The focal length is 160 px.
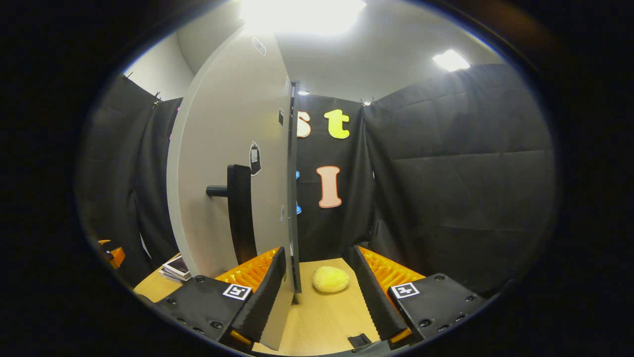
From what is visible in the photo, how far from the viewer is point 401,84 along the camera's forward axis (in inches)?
44.62

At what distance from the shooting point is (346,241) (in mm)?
1041

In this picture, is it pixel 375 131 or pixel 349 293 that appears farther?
pixel 375 131

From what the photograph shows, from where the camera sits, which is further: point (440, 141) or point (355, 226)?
point (355, 226)

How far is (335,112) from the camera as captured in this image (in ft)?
3.597

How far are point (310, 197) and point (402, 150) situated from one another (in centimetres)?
64.7

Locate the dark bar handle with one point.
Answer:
(240, 213)

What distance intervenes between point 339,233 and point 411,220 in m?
0.492

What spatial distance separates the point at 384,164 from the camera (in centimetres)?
96.3

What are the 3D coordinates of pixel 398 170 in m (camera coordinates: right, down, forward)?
(0.466, -0.076, 0.832)

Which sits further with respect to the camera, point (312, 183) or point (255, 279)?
point (312, 183)

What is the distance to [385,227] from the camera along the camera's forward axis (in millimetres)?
974

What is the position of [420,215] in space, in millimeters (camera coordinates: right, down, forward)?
(532, 195, 685)

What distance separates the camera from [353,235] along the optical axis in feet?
3.438

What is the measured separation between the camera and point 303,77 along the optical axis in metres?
1.052

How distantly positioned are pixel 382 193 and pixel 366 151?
36.9cm

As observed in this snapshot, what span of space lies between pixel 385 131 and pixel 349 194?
55.1 cm

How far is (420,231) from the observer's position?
67.5cm
